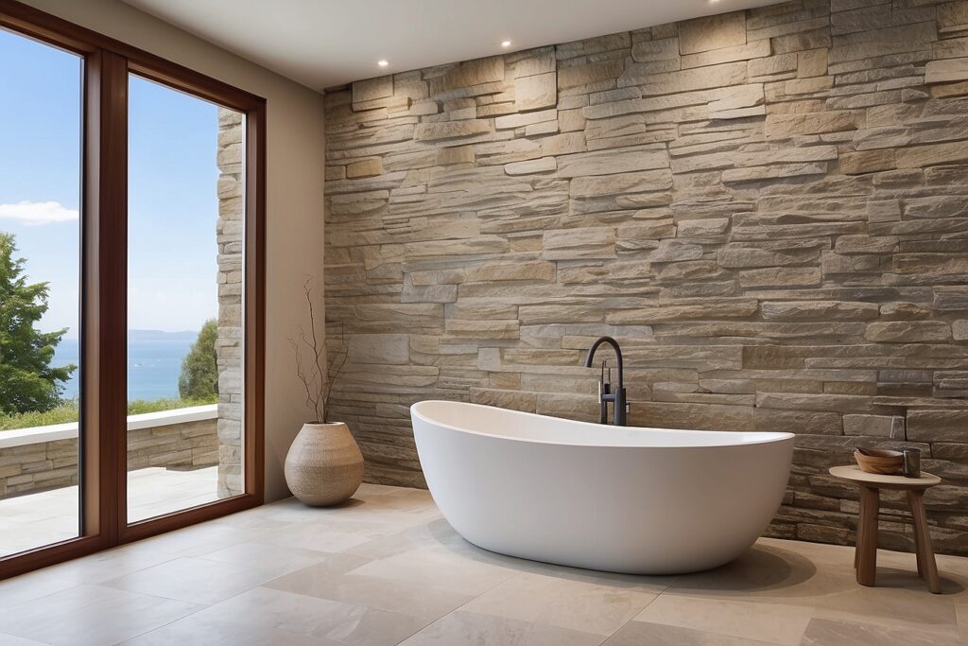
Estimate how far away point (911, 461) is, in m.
2.973
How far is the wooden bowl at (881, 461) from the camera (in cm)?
301.6
